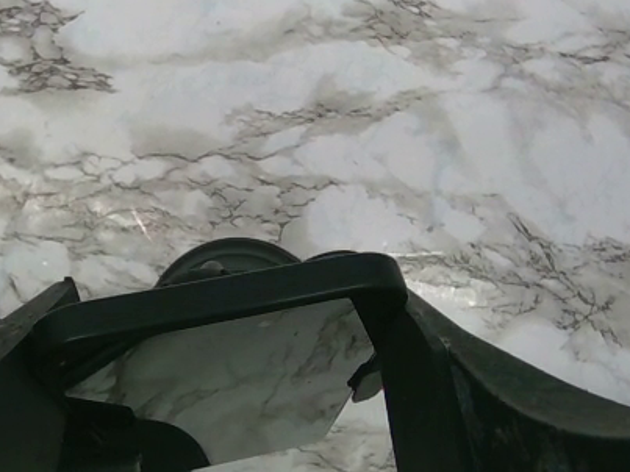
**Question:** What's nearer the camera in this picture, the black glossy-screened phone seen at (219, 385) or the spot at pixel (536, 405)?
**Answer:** The spot at pixel (536, 405).

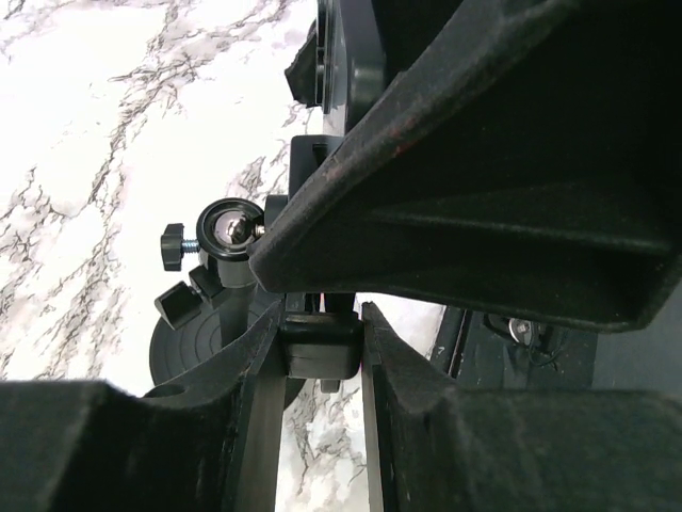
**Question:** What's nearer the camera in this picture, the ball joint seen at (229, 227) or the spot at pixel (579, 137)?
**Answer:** The spot at pixel (579, 137).

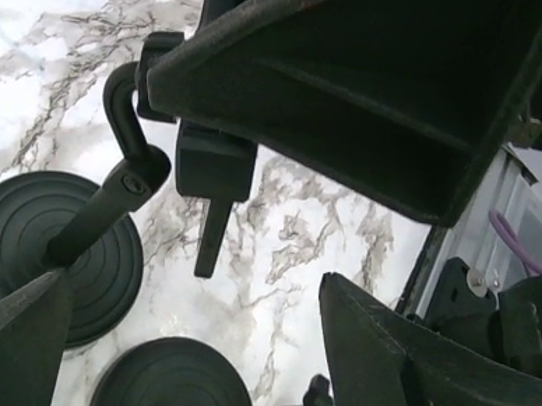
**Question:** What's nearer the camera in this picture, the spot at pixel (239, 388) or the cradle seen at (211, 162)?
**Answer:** The cradle seen at (211, 162).

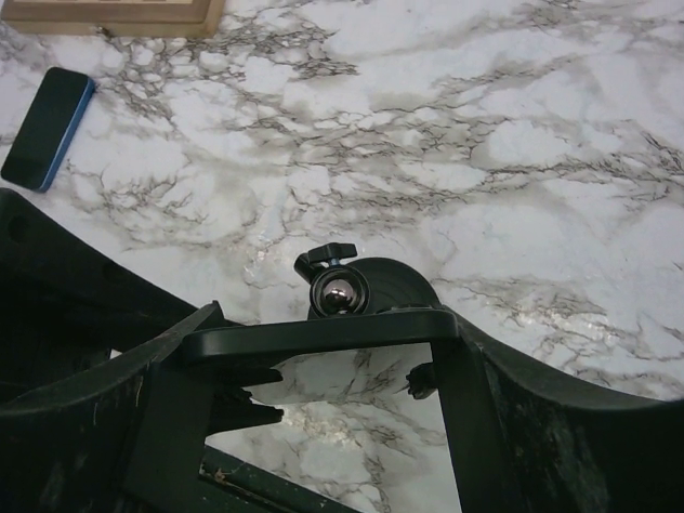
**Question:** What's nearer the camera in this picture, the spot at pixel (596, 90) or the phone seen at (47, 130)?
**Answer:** The spot at pixel (596, 90).

